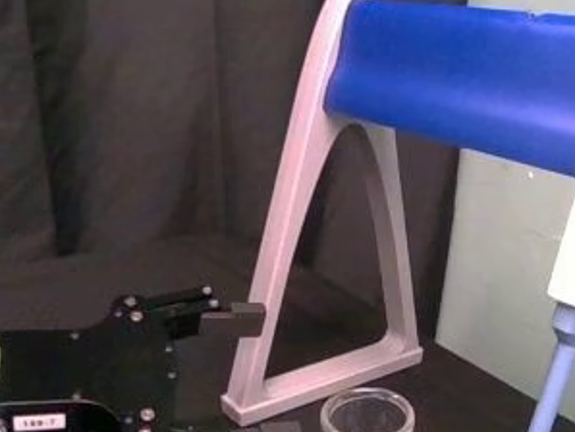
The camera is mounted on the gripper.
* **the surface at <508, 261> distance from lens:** 0.976 m
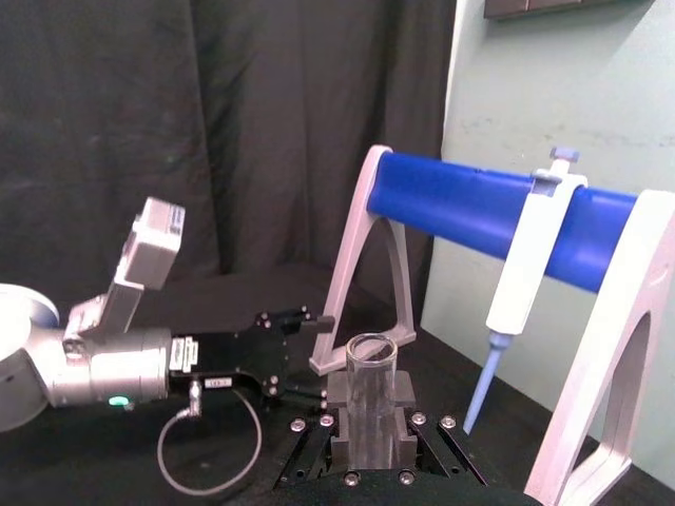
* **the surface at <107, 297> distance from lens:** 0.273 m
